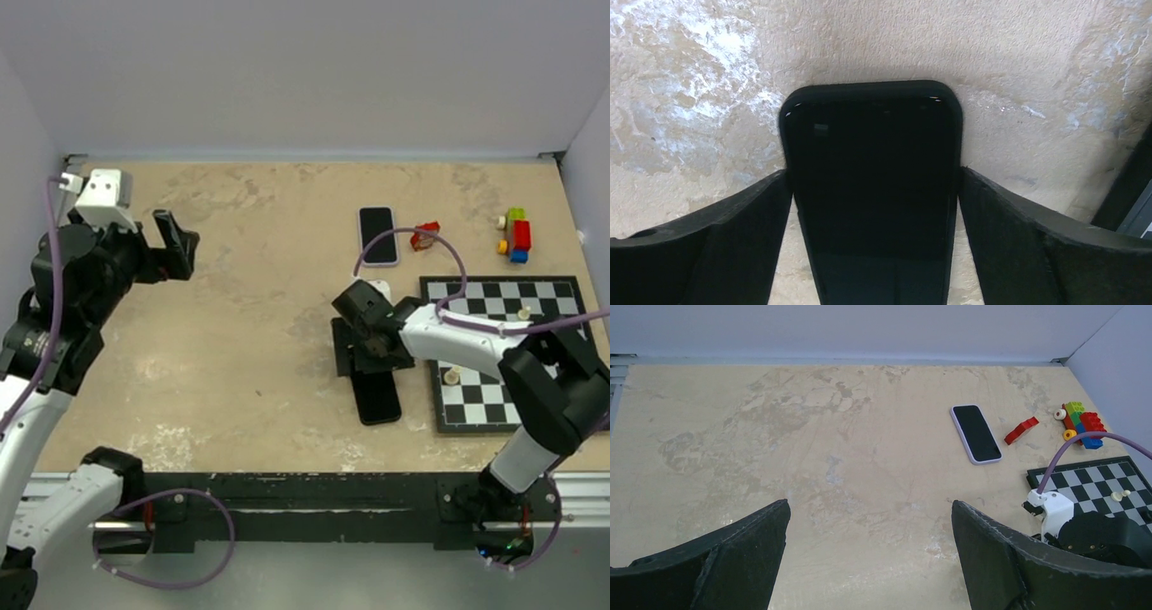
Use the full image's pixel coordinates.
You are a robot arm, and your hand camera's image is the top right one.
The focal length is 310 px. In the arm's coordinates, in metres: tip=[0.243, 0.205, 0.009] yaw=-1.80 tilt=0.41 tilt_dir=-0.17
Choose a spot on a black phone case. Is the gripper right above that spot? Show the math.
Black phone case: pixel (870, 88)
Spot straight below the gripper: (872, 192)
Gap right in the picture ~ 0.000 m
Gap up in the picture ~ 0.051 m
Picture right, in the arm's axes = (cos(yaw), sin(yaw)) = (cos(-1.80), sin(-1.80)) = (-0.227, -0.974)
Picture up, in the arm's axes = (-sin(yaw), cos(yaw)) = (0.974, -0.227)
Move = gap right * picture right + gap up * picture up = 0.000 * (-0.227, -0.974) + 0.051 * (0.974, -0.227) = (0.050, -0.012) m
New position = tip + move = (0.243, 0.205) + (0.050, -0.012) = (0.293, 0.193) m
Length of the move = sqrt(0.050**2 + (-0.012)**2) = 0.051 m
Lined up (within 0.02 m)? 0.051 >= 0.02, so no
